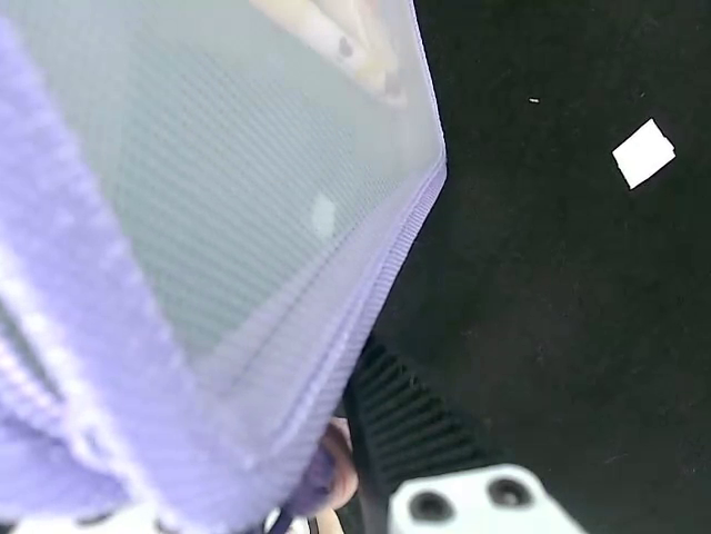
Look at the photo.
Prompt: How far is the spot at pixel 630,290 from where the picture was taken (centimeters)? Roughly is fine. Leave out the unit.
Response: 26

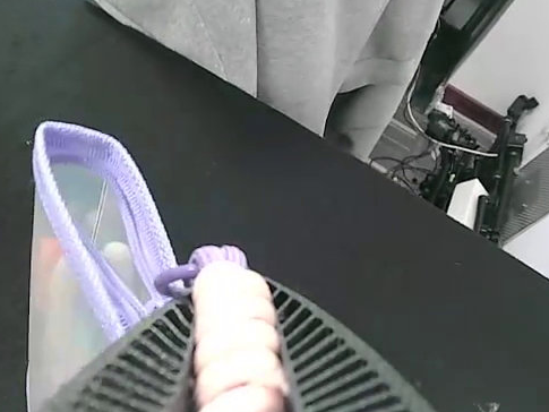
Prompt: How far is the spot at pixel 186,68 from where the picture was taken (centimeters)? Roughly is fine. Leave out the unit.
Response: 55

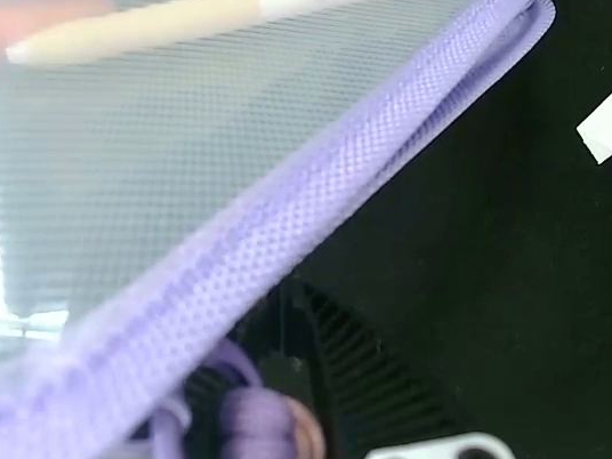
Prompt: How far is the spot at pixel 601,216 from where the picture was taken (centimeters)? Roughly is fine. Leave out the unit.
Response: 24

